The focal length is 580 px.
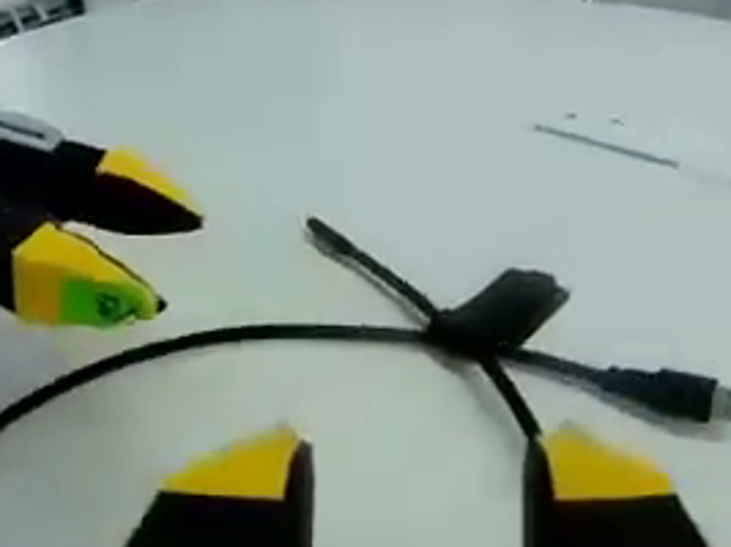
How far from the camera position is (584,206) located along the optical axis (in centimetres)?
30.9

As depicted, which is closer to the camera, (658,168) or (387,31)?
(658,168)

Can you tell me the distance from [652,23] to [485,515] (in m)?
0.76

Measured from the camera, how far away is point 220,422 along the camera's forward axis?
208 mm

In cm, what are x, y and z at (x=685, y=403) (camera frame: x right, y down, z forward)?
(10.8, 5.0, 17.4)

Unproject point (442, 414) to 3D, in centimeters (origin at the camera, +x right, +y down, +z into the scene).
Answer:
(2.7, 5.2, 20.3)

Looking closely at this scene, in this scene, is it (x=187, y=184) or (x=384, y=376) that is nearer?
(x=384, y=376)

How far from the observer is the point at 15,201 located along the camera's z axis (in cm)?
20.2

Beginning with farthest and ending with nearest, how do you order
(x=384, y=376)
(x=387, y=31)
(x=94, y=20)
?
1. (x=94, y=20)
2. (x=387, y=31)
3. (x=384, y=376)

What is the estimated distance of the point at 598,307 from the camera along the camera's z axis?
0.24 m

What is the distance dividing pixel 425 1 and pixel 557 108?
0.59 metres

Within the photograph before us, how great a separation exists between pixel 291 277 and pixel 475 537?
0.529 ft

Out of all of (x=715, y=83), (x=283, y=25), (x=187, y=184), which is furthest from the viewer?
(x=283, y=25)

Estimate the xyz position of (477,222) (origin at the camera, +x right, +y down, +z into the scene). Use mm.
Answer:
(61, -27, 307)

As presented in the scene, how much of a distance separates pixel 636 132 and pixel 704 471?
0.29m

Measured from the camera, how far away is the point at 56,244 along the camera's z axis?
0.17 m

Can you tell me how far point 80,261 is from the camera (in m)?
0.17

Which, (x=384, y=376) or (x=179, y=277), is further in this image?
(x=179, y=277)

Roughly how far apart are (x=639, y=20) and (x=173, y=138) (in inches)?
25.73

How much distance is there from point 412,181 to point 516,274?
0.12 meters

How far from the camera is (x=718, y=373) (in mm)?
194

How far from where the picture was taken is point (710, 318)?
218 millimetres

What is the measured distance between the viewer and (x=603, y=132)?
15.10 inches
